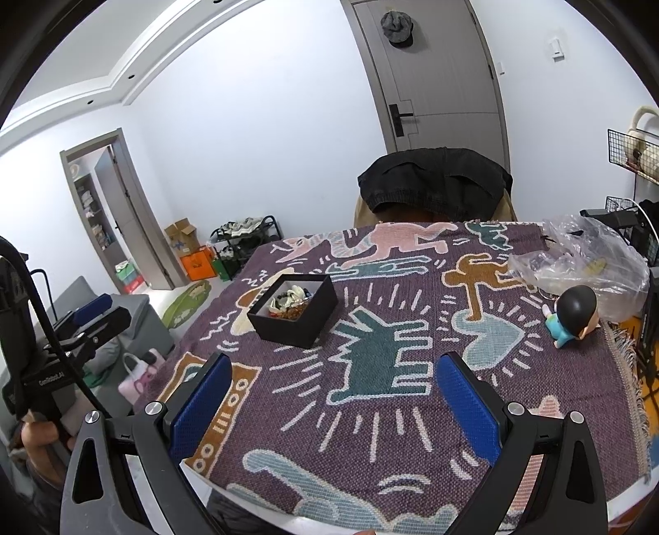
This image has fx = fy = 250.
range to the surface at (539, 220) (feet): 3.5
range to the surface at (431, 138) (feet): 4.7
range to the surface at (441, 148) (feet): 2.4
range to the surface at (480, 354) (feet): 0.9
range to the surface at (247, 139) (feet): 5.6
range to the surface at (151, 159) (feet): 6.5
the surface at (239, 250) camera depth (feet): 7.0
